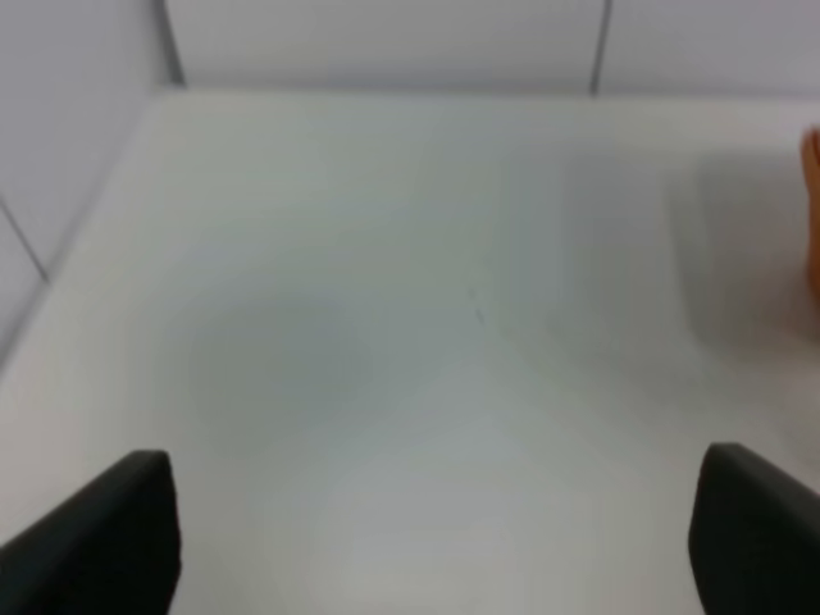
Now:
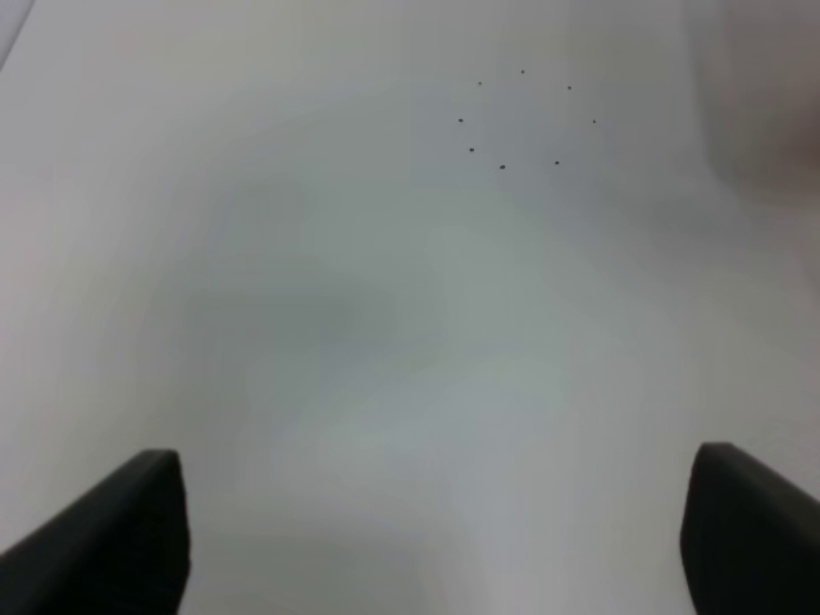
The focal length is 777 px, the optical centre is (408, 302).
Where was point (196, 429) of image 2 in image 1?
[241, 586]
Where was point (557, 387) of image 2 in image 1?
[567, 549]
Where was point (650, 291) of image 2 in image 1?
[648, 457]
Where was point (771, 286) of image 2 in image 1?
[757, 454]
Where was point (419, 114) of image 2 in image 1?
[439, 287]
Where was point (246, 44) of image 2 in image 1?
[287, 222]
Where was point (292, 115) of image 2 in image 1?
[327, 288]
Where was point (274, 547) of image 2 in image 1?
out of view
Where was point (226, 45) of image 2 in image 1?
[269, 223]
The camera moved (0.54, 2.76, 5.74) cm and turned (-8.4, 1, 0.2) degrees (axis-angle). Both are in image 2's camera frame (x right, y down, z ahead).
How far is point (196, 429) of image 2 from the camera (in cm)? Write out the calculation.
Same point in image 1: (241, 586)
Lens distortion: small
With the camera's turn undone = (241, 586) rotated by (8.4, -1, -0.2) degrees = (235, 464)
Shift in x = 235 − 196 = 39 px
Pixels from centre = 235 − 408 = -173 px
Depth = (focal length × move right − pixels from centre × move ahead) ÷ shift = (777 × 0.54 − (-173) × 5.74) ÷ 39 = (419.58 − (-993.02)) ÷ 39 = 1412.6 ÷ 39 = 36.2 cm
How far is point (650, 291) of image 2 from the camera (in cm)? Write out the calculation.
Same point in image 1: (648, 457)
Lens distortion: small
With the camera's turn undone = (648, 457) rotated by (8.4, -1, -0.2) degrees = (629, 340)
Shift in y = 340 − 291 = 49 px
Pixels from centre = 340 − 302 = 38 px
Depth = (focal length × move down − pixels from centre × move ahead) ÷ shift = (777 × 2.76 − 38 × 5.74) ÷ 49 = (2144.52 − 218.12) ÷ 49 = 1926.4 ÷ 49 = 39.3 cm
